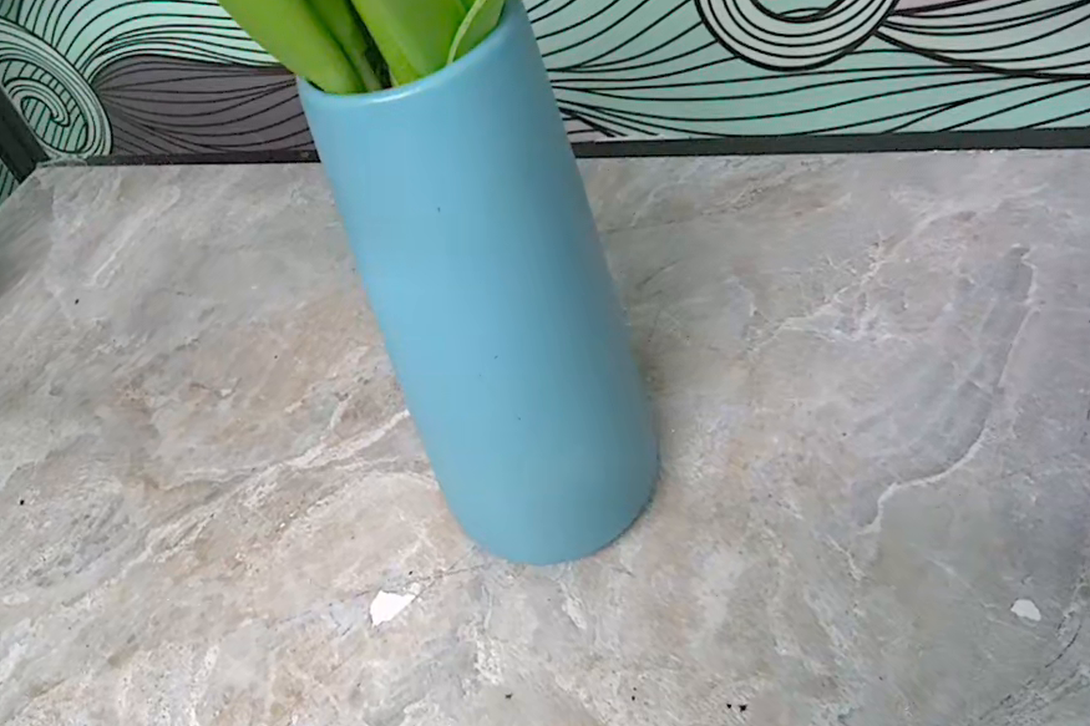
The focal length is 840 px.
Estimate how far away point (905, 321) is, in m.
0.405
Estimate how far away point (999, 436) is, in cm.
35.4
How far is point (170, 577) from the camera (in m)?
0.441
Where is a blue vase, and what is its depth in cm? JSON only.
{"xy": [451, 169], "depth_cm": 24.8}
